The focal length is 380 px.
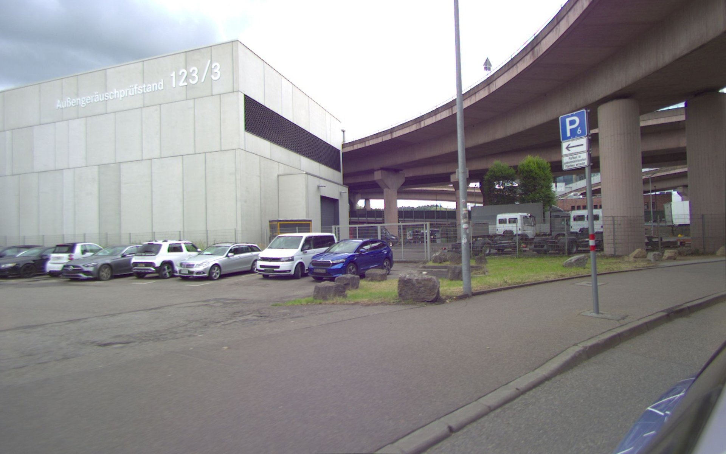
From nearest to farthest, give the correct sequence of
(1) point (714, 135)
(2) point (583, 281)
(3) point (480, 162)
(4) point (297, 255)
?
(2) point (583, 281), (4) point (297, 255), (1) point (714, 135), (3) point (480, 162)

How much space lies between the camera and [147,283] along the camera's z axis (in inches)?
574

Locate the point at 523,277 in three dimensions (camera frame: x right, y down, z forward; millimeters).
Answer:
(4348, 1373, 9873)

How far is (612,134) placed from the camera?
2128cm

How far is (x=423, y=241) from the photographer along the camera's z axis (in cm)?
2277

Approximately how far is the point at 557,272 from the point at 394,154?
4148 centimetres

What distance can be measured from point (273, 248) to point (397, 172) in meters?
41.7

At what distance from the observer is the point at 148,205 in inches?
1239

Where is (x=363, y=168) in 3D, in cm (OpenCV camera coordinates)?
(87, -787, 5703)

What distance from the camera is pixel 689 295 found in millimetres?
7356

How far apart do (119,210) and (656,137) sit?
62.9 metres

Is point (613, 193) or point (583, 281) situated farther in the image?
point (613, 193)

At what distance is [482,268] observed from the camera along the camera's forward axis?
59.7 feet

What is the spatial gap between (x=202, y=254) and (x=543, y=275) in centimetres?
1319

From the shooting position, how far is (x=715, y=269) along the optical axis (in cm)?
1155

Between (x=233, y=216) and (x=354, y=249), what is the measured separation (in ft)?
55.6

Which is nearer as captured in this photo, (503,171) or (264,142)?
(264,142)

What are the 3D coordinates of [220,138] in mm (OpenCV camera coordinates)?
(-10757, -6308, 29358)

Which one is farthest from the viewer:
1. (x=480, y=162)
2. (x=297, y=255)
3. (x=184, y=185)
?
(x=480, y=162)

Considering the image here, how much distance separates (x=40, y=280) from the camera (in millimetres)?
15989

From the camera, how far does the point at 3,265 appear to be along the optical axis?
56.1ft

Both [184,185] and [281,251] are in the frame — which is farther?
[184,185]

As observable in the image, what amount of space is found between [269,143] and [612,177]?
83.7ft
